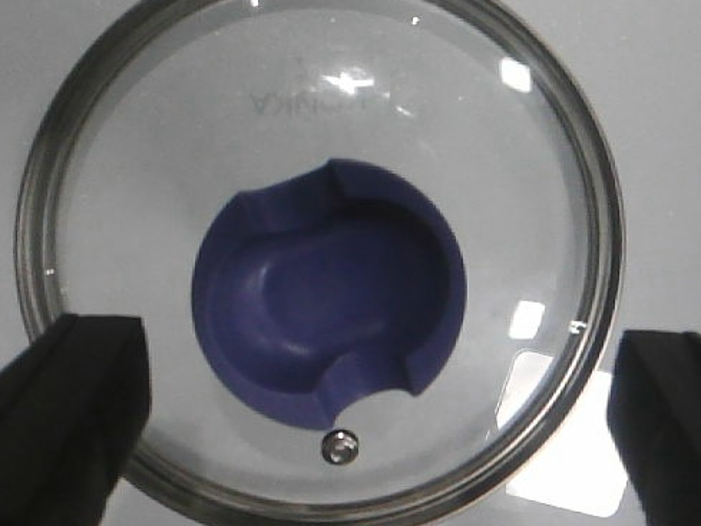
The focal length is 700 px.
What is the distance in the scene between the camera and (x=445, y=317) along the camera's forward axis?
0.560 ft

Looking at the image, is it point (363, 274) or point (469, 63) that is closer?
point (363, 274)

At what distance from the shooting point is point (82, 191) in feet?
0.700

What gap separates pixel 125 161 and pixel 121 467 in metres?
0.134

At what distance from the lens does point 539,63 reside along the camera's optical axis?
0.204m

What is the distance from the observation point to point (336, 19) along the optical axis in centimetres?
20.6

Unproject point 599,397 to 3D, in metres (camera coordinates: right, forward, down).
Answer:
(0.080, 0.226, 0.043)

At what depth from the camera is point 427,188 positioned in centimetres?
21.4

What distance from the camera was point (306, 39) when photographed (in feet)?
0.679

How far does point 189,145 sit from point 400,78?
6.7 cm

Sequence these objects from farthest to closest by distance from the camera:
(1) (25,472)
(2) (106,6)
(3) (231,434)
(3) (231,434)
(2) (106,6)
(1) (25,472)

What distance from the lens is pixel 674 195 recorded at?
0.215m

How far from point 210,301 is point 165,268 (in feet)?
0.171

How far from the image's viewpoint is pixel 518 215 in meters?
0.215

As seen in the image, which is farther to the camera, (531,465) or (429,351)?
(531,465)

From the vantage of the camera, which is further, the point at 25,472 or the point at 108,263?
the point at 108,263

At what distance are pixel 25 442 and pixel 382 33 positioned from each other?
0.526ft

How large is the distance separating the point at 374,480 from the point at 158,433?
0.226ft

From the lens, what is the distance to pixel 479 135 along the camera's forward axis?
0.693 feet

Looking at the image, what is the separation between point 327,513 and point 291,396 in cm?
7.6

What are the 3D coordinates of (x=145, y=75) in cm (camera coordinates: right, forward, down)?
(-6.1, 20.8, -5.6)

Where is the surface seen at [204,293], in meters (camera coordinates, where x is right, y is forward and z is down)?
(-0.035, 0.171, 0.007)

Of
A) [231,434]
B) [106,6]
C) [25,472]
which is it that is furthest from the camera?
[231,434]
